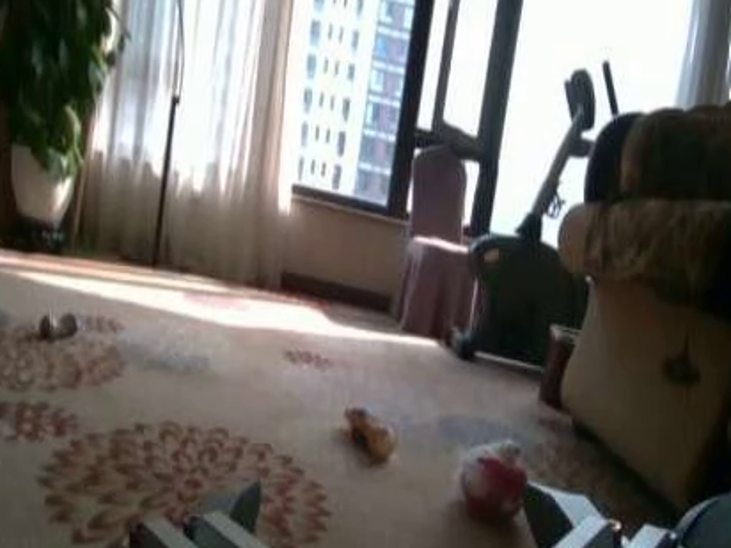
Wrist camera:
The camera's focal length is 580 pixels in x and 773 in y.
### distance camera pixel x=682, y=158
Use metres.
Close to 1.916 metres.

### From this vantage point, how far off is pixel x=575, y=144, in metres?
About 3.131 metres.

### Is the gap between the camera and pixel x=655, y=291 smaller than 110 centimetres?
Nope.

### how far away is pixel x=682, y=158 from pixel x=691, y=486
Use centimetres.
Estimated: 88.0 centimetres.

